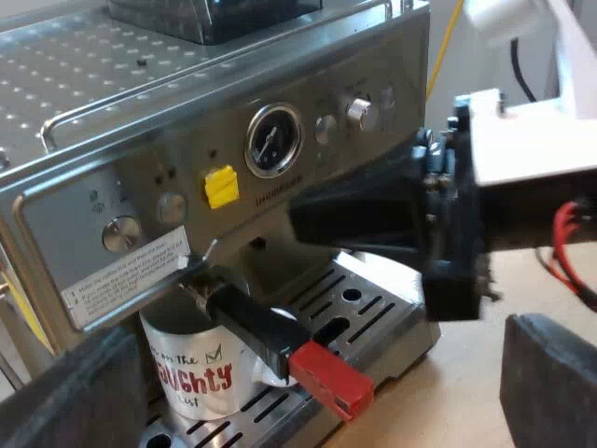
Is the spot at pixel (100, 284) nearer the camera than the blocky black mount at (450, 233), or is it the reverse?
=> Should be the blocky black mount at (450, 233).
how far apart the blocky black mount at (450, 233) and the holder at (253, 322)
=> Roughly 15.3 centimetres.
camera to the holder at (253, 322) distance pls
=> Its depth is about 33.1 centimetres.
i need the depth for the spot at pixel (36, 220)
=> Roughly 24.4 centimetres.
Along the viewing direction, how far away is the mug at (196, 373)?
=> 41.4 centimetres.
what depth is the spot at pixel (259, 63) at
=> Estimated at 31.9 centimetres.
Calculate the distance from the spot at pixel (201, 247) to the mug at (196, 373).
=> Just about 13.3 centimetres.
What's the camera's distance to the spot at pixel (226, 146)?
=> 30.7 centimetres.
